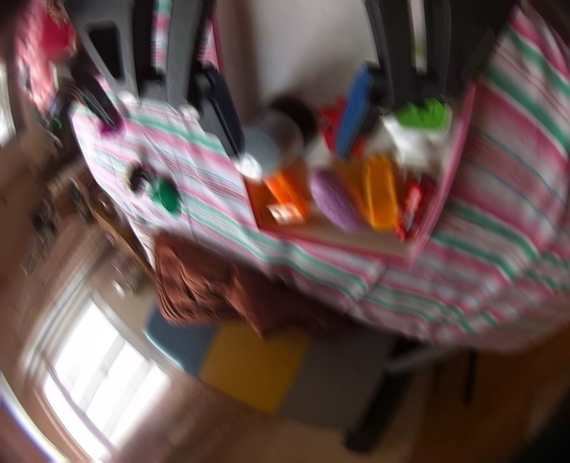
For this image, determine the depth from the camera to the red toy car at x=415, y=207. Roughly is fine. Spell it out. Seventeen centimetres.
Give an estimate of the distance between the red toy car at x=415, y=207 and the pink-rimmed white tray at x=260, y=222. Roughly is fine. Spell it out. Seventeen centimetres.
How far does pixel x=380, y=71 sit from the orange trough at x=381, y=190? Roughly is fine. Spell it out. Thirteen centimetres.
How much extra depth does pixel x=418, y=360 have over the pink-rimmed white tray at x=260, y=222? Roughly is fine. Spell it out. Twenty-seven centimetres.
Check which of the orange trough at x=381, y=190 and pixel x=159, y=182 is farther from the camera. Pixel x=159, y=182.
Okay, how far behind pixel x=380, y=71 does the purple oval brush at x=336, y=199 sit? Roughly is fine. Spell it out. Thirteen centimetres.
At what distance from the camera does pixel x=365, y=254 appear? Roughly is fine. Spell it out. Twenty-three centimetres.
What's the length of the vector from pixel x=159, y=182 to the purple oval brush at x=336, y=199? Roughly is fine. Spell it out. Thirty-one centimetres.
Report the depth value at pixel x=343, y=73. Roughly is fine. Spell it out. Fourteen centimetres.
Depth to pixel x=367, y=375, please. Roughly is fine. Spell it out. Seventy centimetres.
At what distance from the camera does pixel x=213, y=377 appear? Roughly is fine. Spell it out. Seventy-one centimetres.
